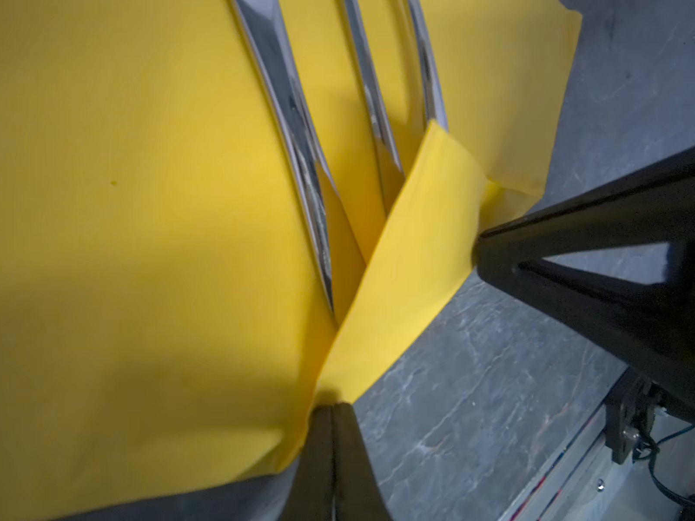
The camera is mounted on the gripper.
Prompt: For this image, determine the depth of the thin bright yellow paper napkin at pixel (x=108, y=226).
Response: Around 60 mm

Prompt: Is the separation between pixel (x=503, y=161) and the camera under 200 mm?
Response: Yes

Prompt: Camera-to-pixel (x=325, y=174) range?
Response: Around 86 mm

